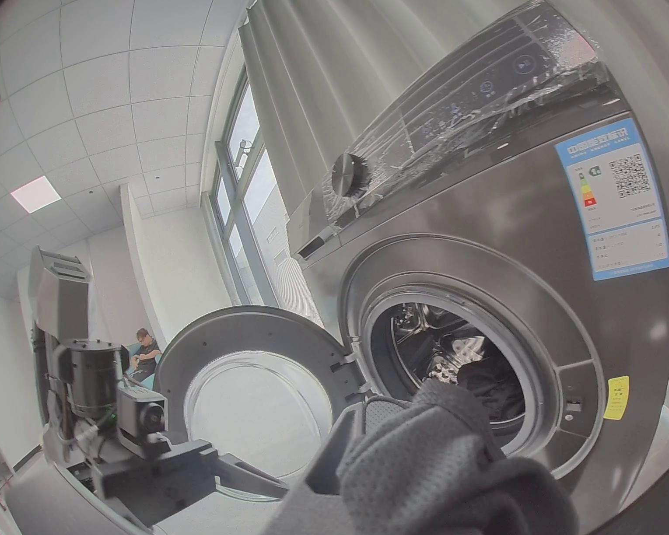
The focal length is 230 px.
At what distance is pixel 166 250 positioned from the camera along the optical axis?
10.868 ft

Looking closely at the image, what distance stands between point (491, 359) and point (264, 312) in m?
0.526

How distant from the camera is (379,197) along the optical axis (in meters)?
0.266

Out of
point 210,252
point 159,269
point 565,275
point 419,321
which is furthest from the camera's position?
point 210,252

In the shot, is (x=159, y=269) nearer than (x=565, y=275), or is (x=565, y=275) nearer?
(x=565, y=275)

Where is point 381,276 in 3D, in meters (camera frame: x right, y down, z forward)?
(0.068, 0.013, 0.325)

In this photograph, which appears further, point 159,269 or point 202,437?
point 159,269

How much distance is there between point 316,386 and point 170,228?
13.692 feet

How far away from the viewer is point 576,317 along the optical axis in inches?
4.81

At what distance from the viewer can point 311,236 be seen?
42.9 centimetres

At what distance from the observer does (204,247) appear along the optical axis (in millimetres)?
3655

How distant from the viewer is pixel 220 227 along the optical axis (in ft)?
12.191

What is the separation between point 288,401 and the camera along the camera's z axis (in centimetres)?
39.0

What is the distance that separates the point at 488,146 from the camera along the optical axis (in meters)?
0.150

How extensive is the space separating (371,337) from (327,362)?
0.108 metres

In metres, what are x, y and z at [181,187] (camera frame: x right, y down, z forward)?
(-2.407, -1.275, 3.189)

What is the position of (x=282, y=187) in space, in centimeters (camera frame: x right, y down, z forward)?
(-29.5, -44.7, 124.6)

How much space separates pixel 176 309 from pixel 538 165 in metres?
4.030

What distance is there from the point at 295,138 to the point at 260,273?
6.351 ft

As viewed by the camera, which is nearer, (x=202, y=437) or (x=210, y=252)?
(x=202, y=437)

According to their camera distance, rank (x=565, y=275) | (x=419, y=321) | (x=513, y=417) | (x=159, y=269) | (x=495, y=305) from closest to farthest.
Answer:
1. (x=565, y=275)
2. (x=495, y=305)
3. (x=513, y=417)
4. (x=419, y=321)
5. (x=159, y=269)

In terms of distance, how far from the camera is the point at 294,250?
513 mm

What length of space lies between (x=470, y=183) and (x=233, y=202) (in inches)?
117.98
